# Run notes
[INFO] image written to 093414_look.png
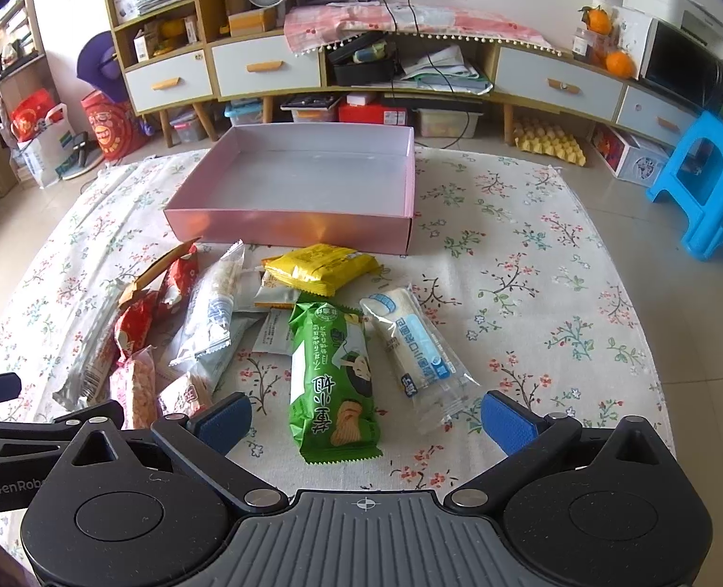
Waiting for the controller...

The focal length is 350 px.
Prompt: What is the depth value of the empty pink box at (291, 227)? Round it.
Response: About 0.30 m.

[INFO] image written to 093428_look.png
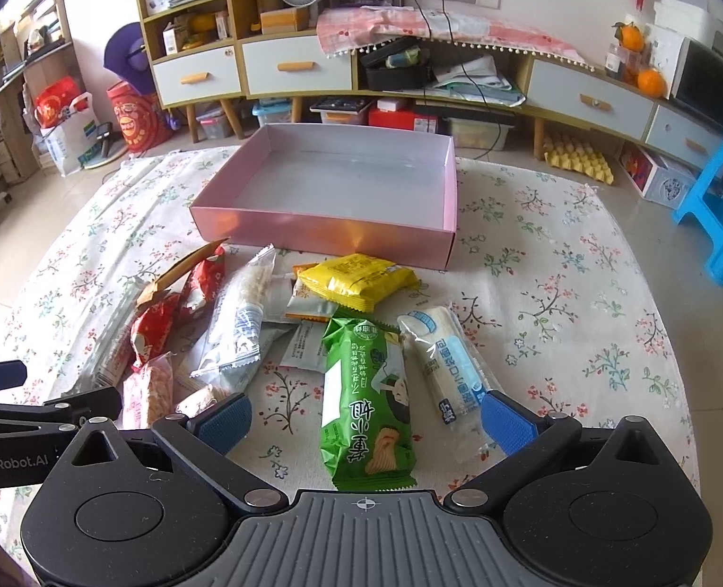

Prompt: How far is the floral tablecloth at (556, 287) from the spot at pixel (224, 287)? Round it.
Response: About 0.28 m.

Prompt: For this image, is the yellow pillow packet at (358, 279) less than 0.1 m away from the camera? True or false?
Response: False.

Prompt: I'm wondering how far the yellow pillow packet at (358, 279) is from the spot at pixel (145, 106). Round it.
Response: About 1.42 m.

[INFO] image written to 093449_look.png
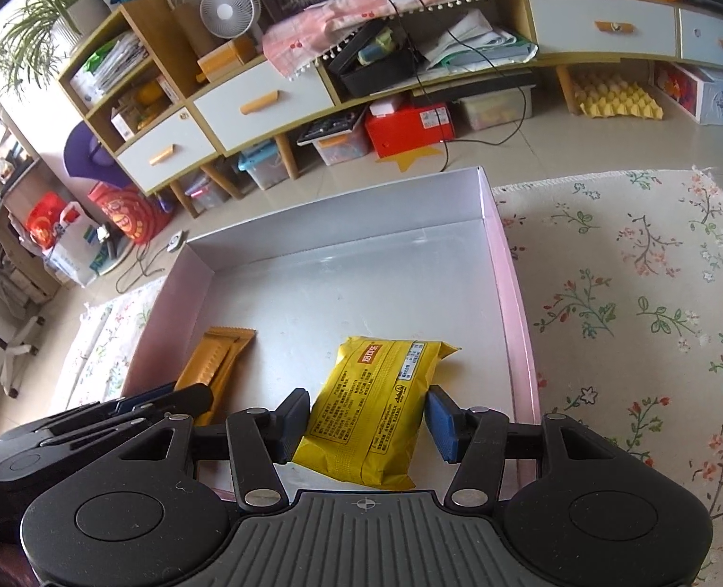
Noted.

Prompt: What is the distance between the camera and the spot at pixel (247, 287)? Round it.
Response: About 0.27 m.

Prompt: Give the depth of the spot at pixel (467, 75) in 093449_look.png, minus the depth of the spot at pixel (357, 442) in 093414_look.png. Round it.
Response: 0.50 m.

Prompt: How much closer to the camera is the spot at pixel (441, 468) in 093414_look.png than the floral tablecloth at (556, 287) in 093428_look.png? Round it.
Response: 0.09 m.

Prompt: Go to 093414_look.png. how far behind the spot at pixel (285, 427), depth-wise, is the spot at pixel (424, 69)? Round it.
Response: About 0.67 m.

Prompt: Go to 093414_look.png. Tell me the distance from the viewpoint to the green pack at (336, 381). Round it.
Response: About 0.19 m.

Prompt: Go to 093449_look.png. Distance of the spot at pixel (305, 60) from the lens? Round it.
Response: About 0.69 m.

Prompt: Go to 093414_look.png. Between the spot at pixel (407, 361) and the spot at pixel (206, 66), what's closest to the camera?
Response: The spot at pixel (407, 361).

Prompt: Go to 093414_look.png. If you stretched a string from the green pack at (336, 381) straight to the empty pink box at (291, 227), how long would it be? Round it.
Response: About 0.16 m.

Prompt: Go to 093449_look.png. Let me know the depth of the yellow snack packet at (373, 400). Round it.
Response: About 0.12 m.

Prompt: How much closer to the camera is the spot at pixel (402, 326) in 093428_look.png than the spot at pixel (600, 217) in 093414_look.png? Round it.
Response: 0.61 m.

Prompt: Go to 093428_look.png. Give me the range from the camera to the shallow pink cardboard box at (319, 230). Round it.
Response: About 0.29 m.

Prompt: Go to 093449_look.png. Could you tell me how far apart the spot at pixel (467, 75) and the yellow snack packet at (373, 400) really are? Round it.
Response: About 0.82 m.

